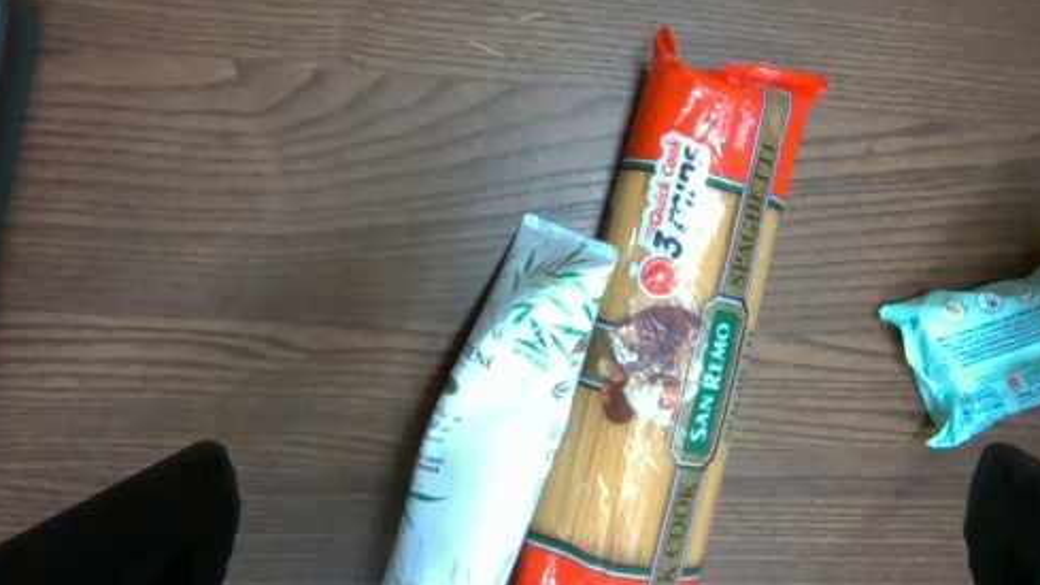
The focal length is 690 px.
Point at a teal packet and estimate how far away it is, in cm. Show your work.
Pixel: (987, 339)
Edges: (984, 286), (1030, 408)
Size in pixels = √((1030 - 984)² + (408 - 286)²) = 130 px
Physical size ≈ 6.6 cm
Depth = focal length × physical size / size in pixels = 690 × 6.6 / 130 = 35.0 cm
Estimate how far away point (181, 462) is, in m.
0.09
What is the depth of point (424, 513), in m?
0.29
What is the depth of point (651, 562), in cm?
31.3
